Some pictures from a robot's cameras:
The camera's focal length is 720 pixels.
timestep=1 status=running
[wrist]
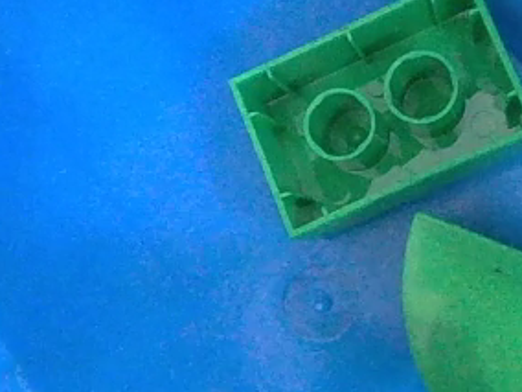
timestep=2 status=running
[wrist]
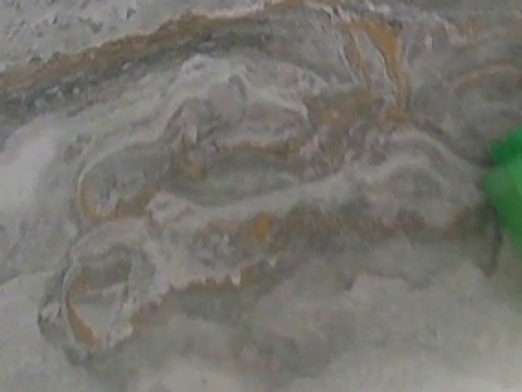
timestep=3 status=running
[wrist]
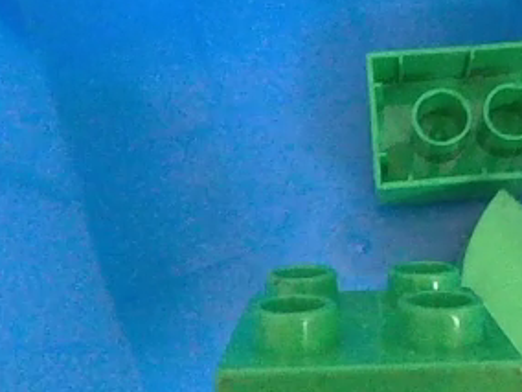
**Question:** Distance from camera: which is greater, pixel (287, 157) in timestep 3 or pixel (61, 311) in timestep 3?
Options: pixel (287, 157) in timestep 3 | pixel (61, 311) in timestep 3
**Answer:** pixel (287, 157) in timestep 3

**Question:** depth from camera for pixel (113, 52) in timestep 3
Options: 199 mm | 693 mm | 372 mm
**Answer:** 199 mm

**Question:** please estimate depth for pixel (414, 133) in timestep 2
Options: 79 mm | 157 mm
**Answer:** 157 mm

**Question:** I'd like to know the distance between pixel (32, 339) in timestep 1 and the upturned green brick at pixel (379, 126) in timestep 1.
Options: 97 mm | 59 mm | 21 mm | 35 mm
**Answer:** 97 mm

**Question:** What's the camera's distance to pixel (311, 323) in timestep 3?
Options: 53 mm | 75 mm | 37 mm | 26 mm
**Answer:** 75 mm

